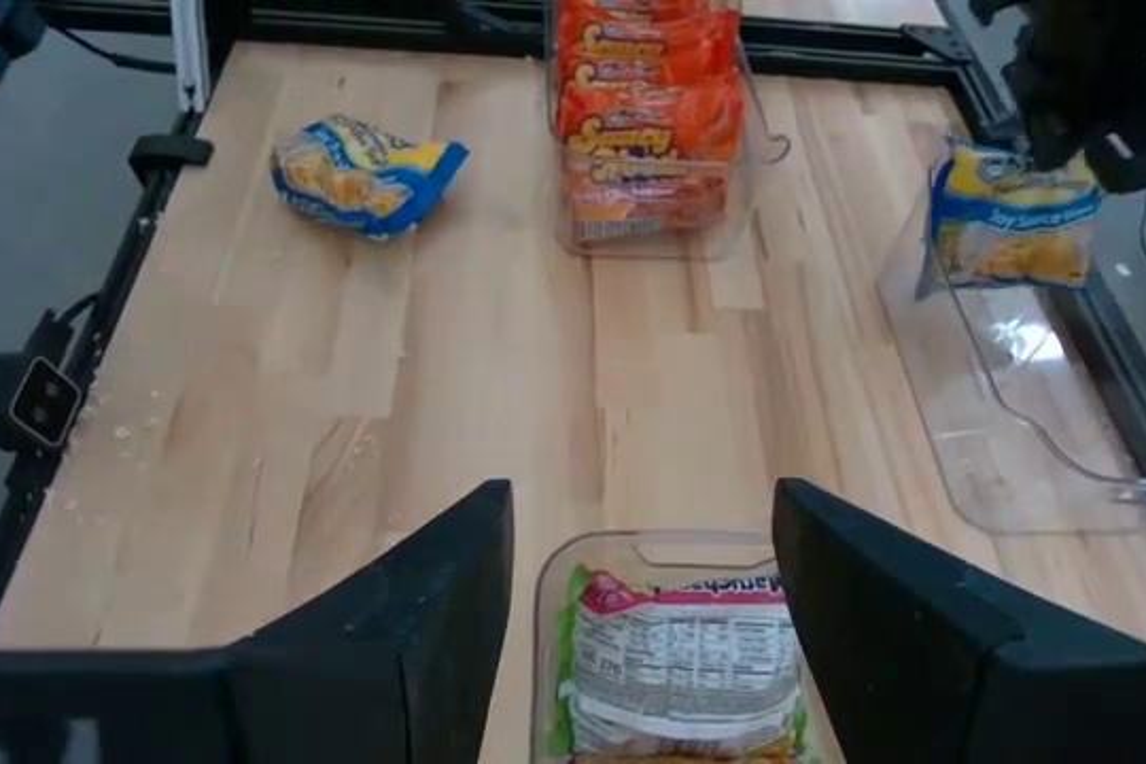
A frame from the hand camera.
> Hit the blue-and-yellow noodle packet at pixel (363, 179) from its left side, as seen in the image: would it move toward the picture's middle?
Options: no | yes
yes
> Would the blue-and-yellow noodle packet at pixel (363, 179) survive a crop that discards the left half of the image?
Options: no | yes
no
